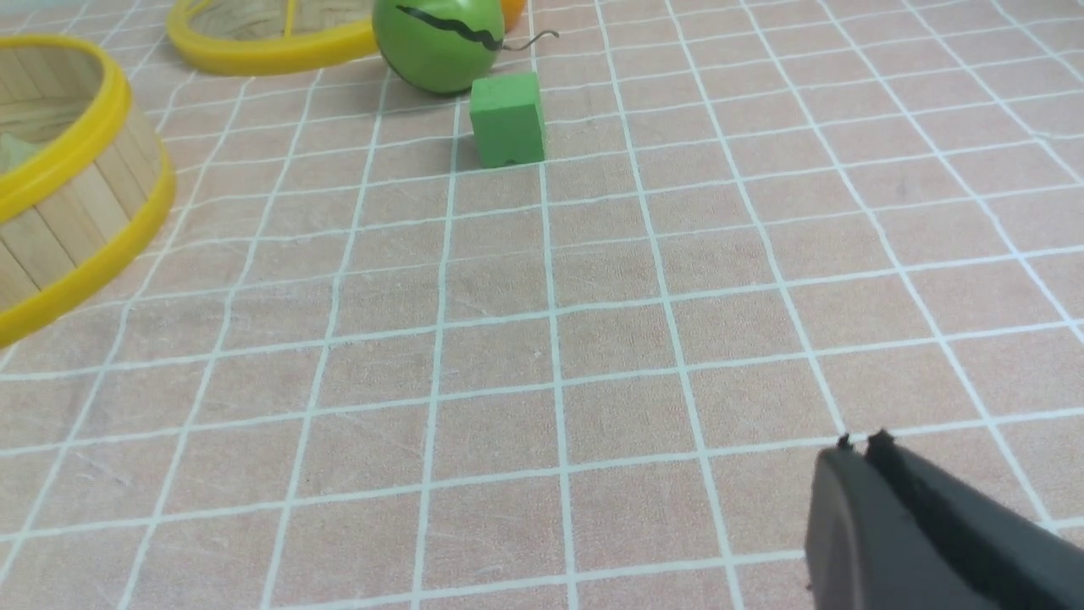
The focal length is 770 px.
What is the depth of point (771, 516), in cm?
25.1
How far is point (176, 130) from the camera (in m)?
0.488
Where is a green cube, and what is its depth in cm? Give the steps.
Location: (506, 119)
Edges: (501, 74), (512, 165)
Size in pixels = √((512 - 501)² + (165 - 74)²) = 92 px
True size ≈ 4.9 cm
Distance = focal length × true size / size in pixels = 770 × 4.9 / 92 = 41.0 cm
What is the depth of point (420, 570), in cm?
25.0
